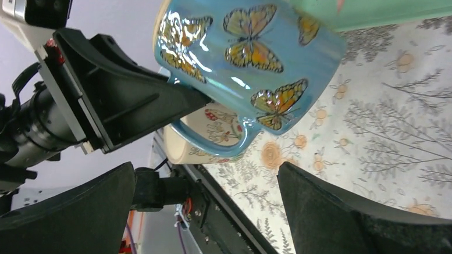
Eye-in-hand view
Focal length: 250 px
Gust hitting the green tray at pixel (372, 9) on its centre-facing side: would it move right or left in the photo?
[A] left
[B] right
B
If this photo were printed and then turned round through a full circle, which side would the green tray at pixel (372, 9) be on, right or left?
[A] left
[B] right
B
